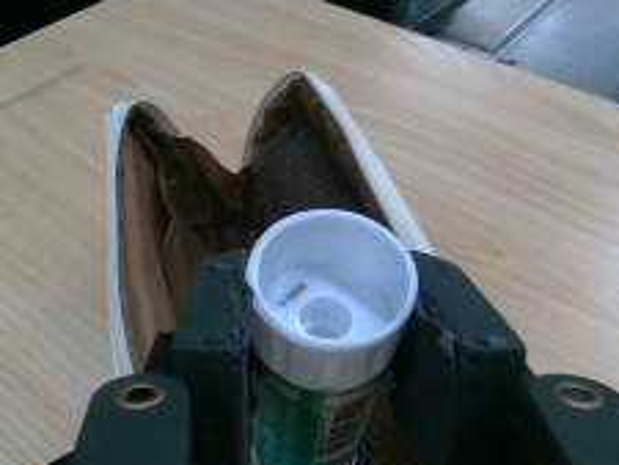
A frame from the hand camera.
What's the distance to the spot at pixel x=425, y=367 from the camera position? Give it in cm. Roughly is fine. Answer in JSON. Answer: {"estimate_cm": 8}
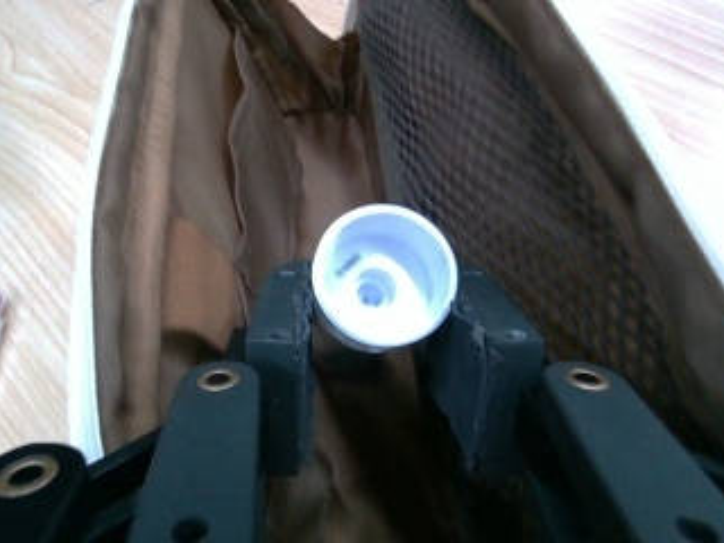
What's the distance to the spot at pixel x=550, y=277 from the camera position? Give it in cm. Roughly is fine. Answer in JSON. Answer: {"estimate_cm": 11}
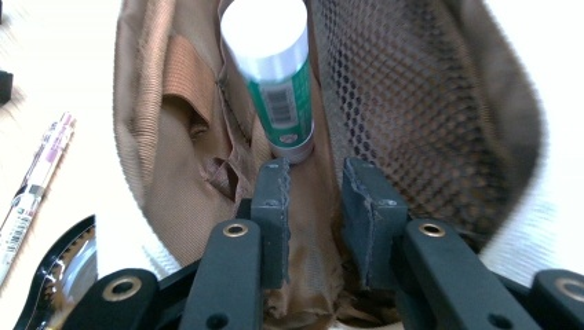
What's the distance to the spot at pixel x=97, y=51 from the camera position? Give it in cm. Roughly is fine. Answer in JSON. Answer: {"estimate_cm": 23}
